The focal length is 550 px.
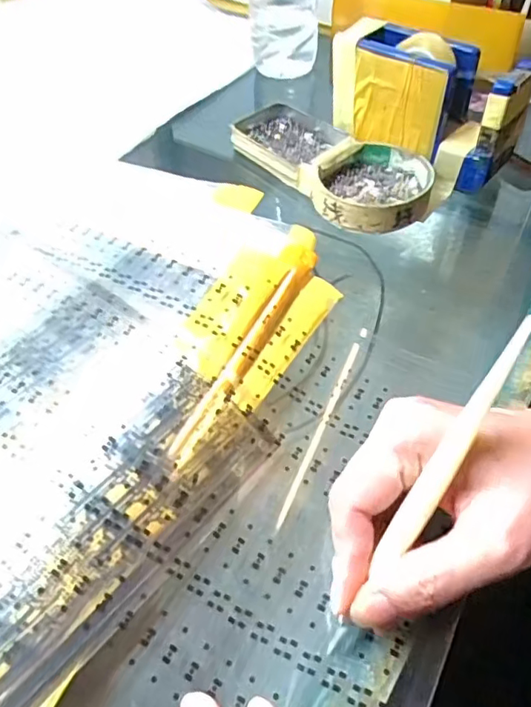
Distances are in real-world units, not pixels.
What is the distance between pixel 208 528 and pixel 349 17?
1.954ft

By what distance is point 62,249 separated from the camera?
0.323 m

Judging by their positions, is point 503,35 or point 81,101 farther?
point 81,101

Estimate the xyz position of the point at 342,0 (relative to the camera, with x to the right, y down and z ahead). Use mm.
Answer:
(82, -377, 584)

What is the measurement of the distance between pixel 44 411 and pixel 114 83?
622 mm

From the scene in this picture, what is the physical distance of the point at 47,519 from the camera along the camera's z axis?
222 millimetres

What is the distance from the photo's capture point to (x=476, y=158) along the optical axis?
0.377m

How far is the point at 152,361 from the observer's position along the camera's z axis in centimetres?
26.8

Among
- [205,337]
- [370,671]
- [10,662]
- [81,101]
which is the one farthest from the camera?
[81,101]

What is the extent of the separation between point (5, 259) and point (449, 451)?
26.9cm

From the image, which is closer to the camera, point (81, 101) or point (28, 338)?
point (28, 338)

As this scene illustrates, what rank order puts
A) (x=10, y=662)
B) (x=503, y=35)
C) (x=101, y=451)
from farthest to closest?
(x=503, y=35) → (x=101, y=451) → (x=10, y=662)

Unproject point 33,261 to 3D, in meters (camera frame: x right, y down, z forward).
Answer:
(-0.135, -0.054, 0.317)

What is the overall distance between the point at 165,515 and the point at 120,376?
7.0 centimetres

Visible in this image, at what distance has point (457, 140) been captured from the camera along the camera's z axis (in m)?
0.389

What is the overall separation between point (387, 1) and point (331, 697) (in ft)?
1.961

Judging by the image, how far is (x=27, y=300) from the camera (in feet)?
0.978

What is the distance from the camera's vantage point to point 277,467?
0.265m

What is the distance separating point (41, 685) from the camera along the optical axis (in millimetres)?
194

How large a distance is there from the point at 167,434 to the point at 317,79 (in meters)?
0.447

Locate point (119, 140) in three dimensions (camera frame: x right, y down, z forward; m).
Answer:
(-0.200, -0.292, 0.748)

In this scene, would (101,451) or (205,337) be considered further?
(205,337)

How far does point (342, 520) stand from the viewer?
0.210 meters
